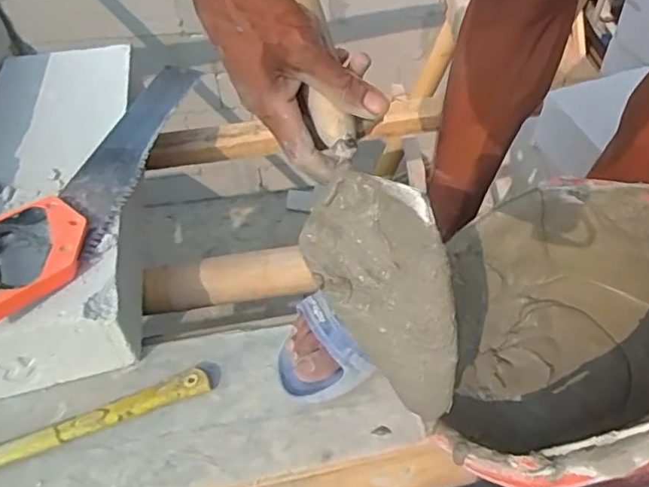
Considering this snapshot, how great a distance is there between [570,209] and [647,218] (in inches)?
2.63

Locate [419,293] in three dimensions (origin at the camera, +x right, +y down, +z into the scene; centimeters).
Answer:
(6.1, 3.0, 35.5)

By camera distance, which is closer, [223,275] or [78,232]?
[78,232]

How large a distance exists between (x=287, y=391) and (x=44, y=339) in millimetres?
242

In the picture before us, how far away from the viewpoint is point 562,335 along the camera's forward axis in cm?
47.2

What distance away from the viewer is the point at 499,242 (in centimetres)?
48.9

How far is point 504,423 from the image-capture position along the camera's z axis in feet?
1.44

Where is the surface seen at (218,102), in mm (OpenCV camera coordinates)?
(-432, -602, 2427)

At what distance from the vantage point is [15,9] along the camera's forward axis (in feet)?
6.26

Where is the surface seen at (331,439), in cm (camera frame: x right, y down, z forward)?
(1.2, 19.3, 59.1)

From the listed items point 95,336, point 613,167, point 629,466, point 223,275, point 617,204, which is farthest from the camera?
point 223,275

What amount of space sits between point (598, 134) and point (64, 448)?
0.80 m

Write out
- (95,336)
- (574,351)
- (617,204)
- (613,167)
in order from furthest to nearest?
(95,336) → (613,167) → (574,351) → (617,204)

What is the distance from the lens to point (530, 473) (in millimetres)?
339

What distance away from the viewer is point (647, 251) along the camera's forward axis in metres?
0.43

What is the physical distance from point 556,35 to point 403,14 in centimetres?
188.0

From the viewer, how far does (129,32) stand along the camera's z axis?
7.015ft

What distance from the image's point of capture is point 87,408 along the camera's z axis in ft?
2.10

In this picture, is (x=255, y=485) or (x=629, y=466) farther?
(x=255, y=485)

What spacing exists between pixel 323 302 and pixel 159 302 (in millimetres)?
221

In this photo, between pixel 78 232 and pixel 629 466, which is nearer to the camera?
pixel 629 466

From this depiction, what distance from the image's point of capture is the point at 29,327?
0.59 meters

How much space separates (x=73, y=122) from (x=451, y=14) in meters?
0.77
